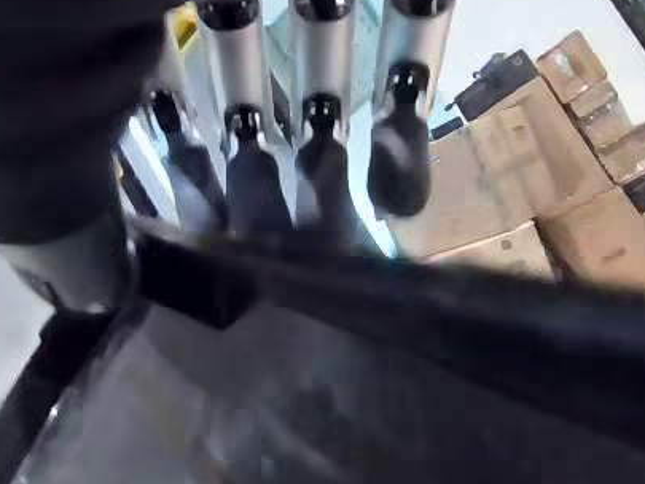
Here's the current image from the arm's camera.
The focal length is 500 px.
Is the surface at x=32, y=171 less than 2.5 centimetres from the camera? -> no
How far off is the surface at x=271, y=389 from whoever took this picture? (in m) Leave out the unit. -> 0.100
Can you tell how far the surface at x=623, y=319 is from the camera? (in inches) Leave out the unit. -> 3.0
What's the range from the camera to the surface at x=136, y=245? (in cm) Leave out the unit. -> 10.2
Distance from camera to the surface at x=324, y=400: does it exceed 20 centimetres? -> no
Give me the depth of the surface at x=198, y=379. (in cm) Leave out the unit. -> 10.9
